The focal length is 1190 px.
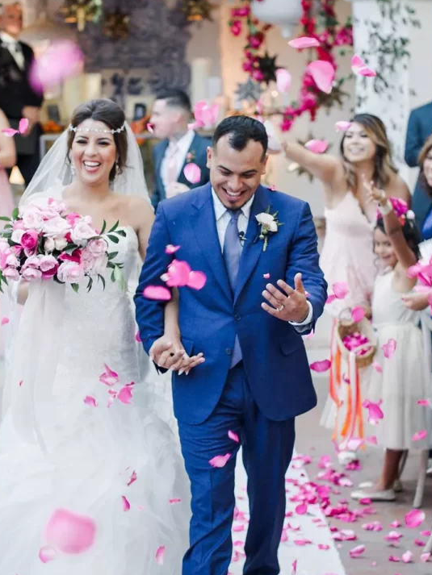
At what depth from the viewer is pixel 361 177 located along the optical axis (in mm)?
6244

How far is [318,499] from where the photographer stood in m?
5.78

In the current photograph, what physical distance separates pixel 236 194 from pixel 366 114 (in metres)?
2.55

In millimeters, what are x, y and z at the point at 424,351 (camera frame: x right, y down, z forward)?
(986, 302, 5638)

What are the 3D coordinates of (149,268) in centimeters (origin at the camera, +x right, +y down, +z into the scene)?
(-22, -7, 399)

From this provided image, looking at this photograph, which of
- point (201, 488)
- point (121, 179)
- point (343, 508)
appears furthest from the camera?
point (343, 508)

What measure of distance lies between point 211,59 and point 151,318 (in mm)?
7770

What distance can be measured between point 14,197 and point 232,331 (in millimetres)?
7288

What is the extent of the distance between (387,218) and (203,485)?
6.75 ft

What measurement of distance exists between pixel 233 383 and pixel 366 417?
221cm

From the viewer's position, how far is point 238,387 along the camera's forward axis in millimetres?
3920

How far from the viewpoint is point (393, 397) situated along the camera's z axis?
5600mm

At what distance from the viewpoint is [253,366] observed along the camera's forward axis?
390 centimetres

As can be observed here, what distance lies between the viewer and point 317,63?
932cm

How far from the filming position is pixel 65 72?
11.1 meters

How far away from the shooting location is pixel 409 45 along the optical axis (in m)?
8.56

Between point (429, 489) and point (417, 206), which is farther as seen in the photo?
point (417, 206)

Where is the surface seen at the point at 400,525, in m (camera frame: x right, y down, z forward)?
(0.83, 1.08, 5.37)

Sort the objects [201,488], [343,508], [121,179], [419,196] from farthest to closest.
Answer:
[419,196] → [343,508] → [121,179] → [201,488]

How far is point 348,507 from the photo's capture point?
564 cm

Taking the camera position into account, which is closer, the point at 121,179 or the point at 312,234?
the point at 312,234

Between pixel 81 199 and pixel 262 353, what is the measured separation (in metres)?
1.06

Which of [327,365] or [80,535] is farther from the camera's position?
[327,365]
